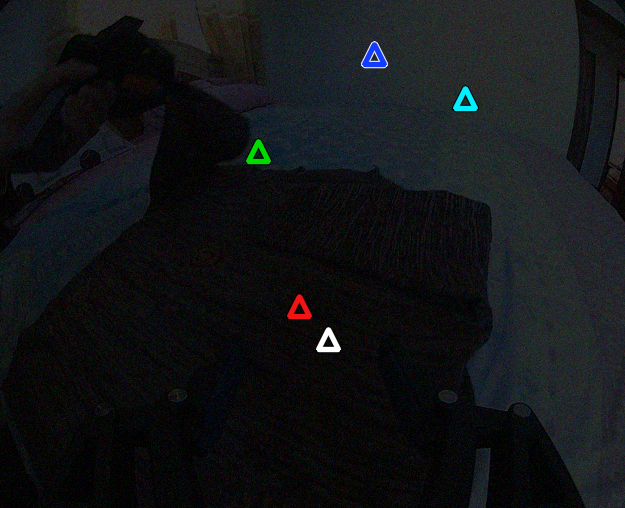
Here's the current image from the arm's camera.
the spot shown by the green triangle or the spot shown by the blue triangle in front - the spot shown by the green triangle
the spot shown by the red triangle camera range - 19.1 cm
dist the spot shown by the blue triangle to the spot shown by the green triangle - 190.2 cm
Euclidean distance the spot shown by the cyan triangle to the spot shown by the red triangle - 217.6 cm
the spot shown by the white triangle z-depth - 16.8 cm
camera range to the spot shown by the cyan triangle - 156.2 cm
